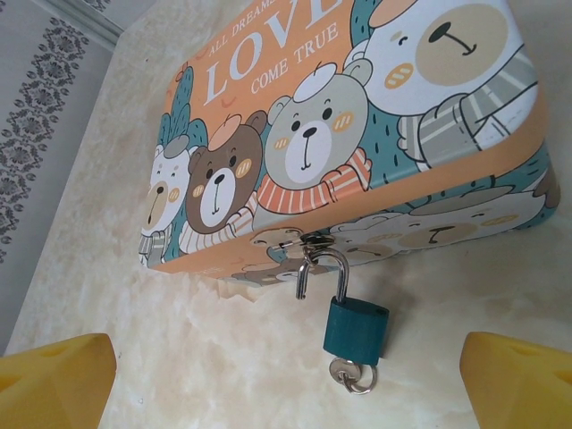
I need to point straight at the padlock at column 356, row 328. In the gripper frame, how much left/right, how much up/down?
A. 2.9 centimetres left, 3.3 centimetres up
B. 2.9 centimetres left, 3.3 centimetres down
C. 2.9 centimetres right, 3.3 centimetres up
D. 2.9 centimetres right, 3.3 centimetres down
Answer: D.
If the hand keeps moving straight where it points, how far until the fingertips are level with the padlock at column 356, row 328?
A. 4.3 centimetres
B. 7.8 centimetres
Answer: A.
